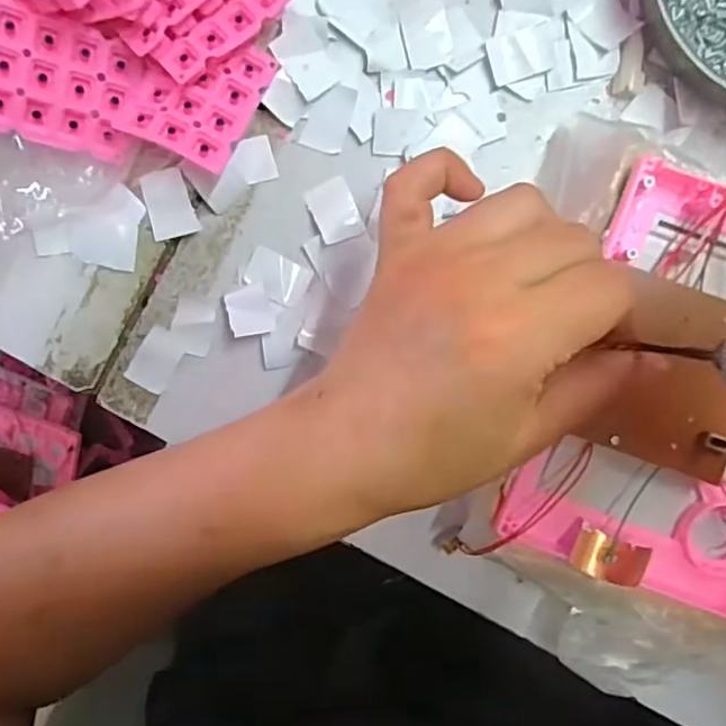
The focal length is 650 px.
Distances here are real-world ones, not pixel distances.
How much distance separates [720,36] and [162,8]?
23.9cm

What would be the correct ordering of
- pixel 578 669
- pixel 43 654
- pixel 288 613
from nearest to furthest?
pixel 43 654 < pixel 578 669 < pixel 288 613

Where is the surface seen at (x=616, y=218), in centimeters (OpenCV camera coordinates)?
(10.1, -5.8, 26.2)

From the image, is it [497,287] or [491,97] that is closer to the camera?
[497,287]

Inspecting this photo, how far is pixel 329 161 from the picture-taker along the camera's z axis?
0.299 m

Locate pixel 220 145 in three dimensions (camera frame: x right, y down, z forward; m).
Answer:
(-0.060, -0.092, 0.272)

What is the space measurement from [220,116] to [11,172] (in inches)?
3.68

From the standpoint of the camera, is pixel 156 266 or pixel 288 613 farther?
pixel 288 613

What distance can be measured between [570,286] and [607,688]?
186 millimetres

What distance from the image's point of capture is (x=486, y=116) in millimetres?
295

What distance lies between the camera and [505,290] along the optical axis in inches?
7.56

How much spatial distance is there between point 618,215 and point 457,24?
114 mm

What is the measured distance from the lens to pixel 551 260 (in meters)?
0.201

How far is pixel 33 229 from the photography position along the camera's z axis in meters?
0.284

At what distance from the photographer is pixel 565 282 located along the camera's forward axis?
19.7cm

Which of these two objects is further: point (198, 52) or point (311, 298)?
point (311, 298)

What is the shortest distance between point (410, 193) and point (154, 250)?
5.24 inches

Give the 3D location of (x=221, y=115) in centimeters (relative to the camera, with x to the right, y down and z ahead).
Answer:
(-6.0, -10.6, 27.4)

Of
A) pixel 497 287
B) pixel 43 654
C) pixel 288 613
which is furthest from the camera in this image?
pixel 288 613

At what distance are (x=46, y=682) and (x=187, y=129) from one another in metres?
0.235

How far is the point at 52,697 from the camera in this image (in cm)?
26.5

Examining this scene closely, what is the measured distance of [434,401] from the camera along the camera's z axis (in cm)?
19.5

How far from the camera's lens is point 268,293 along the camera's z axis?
0.294m
